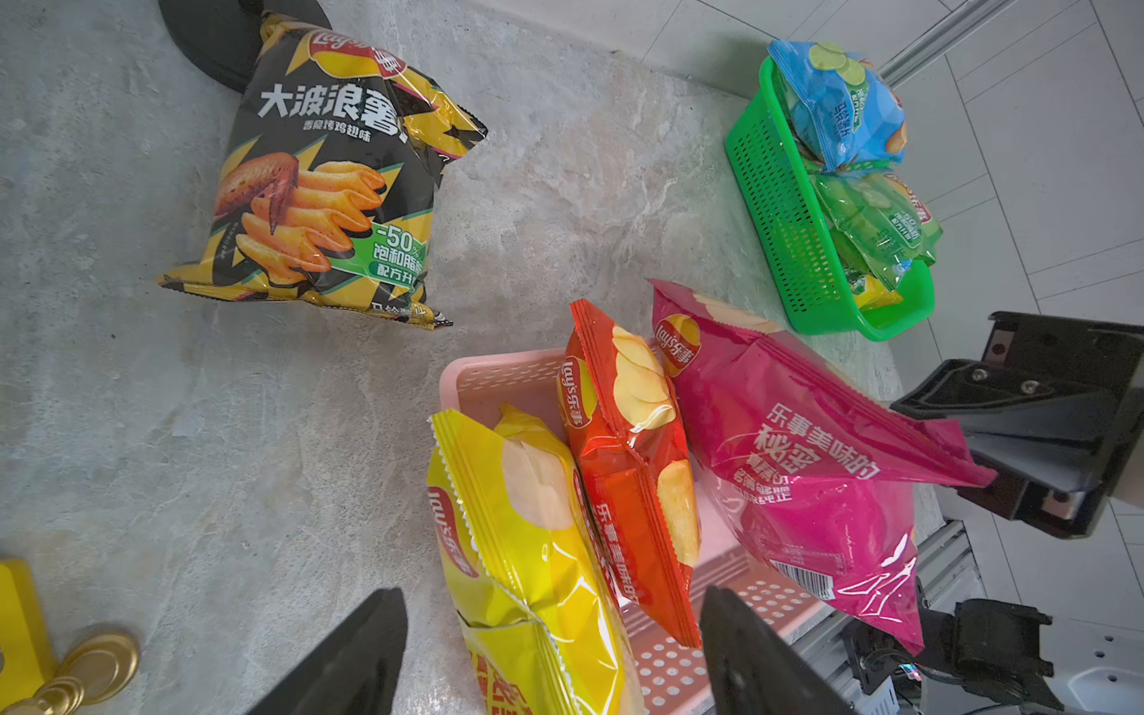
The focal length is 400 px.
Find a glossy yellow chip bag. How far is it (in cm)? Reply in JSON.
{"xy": [513, 558], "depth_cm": 14.9}
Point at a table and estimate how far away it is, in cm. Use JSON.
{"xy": [186, 433], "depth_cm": 25.1}
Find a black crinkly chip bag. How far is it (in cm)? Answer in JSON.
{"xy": [323, 186], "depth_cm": 24.0}
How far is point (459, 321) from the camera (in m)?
0.349
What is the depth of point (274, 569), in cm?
25.6
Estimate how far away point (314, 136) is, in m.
0.245
